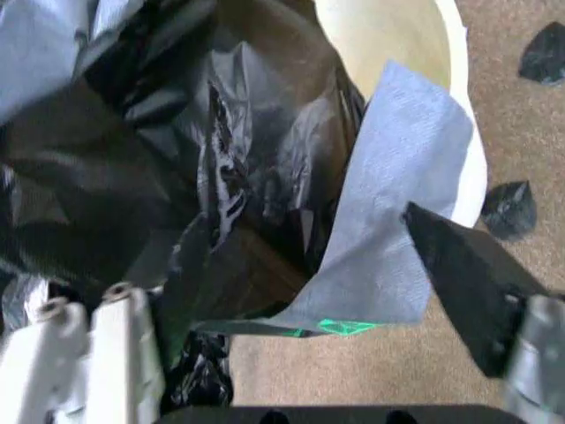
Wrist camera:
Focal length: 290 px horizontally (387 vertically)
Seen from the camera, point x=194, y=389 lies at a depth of 750 mm.
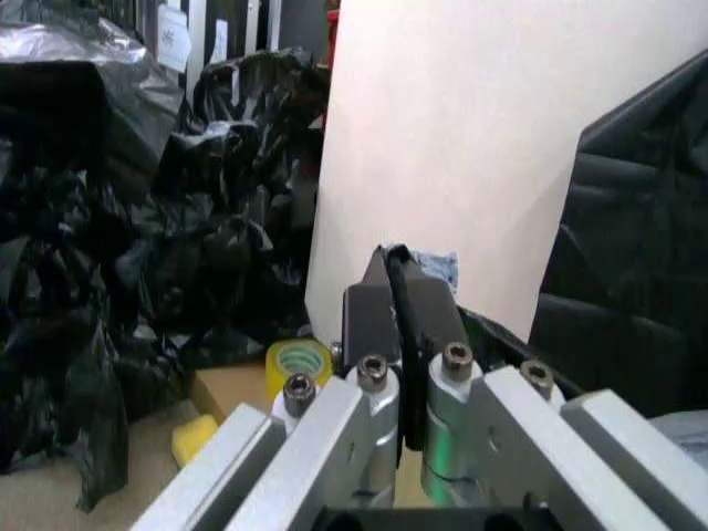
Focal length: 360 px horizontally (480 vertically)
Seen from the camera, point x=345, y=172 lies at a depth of 697 mm.
